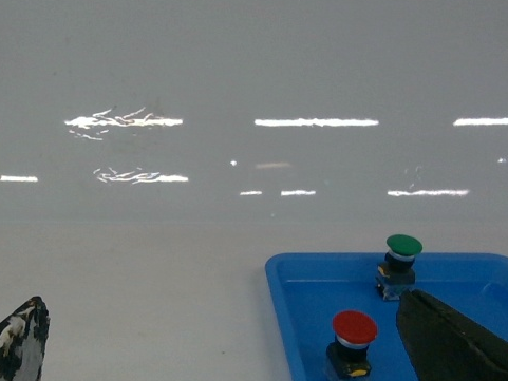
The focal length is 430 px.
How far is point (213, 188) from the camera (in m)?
0.70
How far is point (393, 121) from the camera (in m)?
0.68
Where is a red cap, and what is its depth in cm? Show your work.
Position in the image: (355, 327)
Edges: (334, 317), (375, 337)
Size in the image = √((375 - 334)² + (337 - 317)²) = 46 px
Actual size ≈ 3.8 cm
Depth = focal length × actual size / size in the image = 430 × 3.8 / 46 = 35.5 cm
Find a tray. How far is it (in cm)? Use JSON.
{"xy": [313, 285], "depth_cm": 53.9}
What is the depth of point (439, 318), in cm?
8.8
